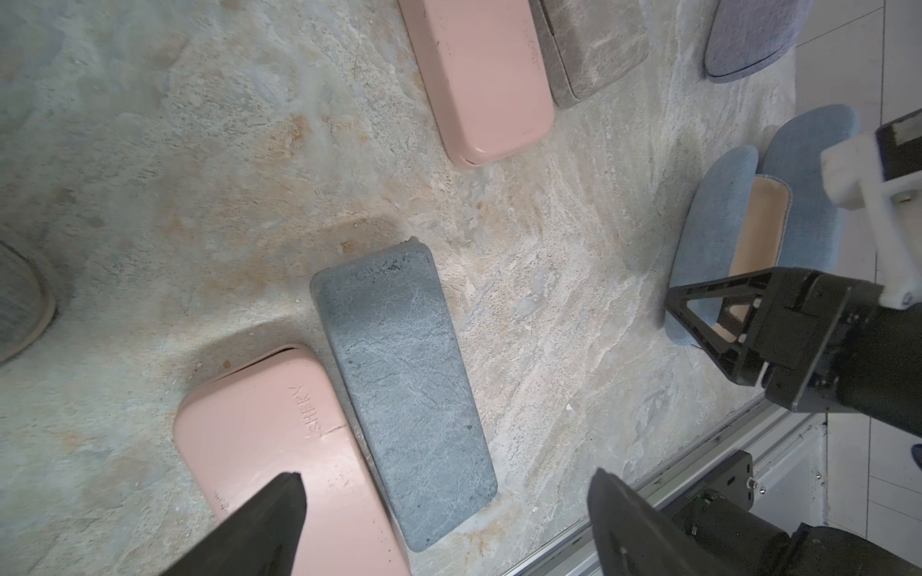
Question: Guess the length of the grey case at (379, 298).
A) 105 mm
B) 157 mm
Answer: B

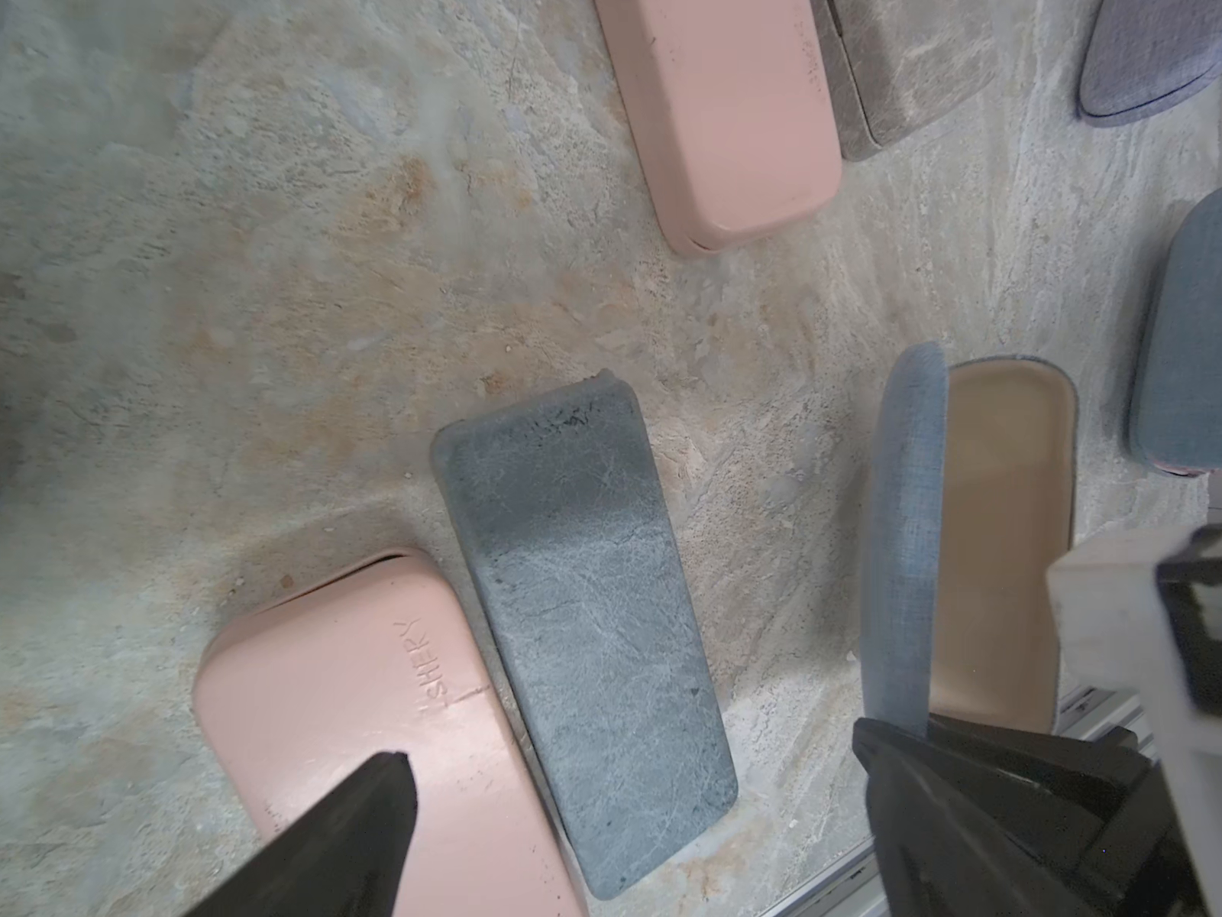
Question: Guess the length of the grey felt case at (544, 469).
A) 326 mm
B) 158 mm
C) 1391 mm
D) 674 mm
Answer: B

